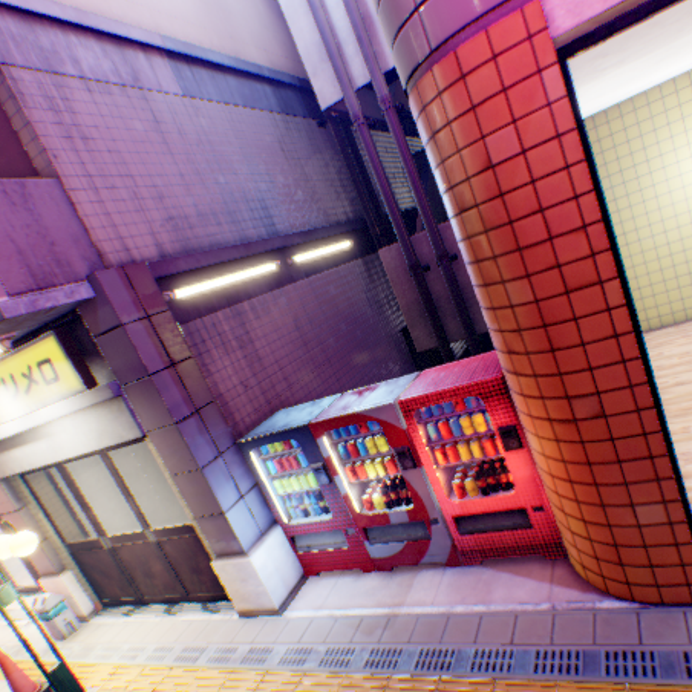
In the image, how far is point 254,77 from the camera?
29.8 ft

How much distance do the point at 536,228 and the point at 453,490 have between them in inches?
124

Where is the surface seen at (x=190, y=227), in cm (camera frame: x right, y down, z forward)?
(-199, -152, 680)

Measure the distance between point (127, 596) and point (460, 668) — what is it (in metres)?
5.78

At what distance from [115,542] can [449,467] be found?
16.7 ft

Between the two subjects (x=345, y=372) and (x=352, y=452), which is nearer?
(x=352, y=452)

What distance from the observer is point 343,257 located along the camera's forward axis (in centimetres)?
994

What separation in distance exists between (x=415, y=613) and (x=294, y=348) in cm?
432

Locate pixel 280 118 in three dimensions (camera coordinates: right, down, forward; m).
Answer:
(-1.13, -4.12, 9.47)

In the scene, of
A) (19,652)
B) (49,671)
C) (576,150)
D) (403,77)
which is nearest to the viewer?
(576,150)

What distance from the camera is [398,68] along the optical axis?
3.80 metres

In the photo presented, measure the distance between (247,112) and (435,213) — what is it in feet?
18.0

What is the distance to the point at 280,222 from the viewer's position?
8.53 m

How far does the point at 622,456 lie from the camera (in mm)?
3437

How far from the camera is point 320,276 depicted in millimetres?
9081

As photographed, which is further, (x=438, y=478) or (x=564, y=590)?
(x=438, y=478)

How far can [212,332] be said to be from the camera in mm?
6555

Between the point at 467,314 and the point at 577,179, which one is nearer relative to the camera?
the point at 577,179

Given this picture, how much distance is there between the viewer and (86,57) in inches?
245

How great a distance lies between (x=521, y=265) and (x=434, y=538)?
3275 millimetres

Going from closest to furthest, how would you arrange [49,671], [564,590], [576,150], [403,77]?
1. [576,150]
2. [403,77]
3. [564,590]
4. [49,671]

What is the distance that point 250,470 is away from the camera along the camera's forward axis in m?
6.23

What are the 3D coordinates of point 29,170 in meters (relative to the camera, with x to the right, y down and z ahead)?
(-3.40, -1.88, 5.90)
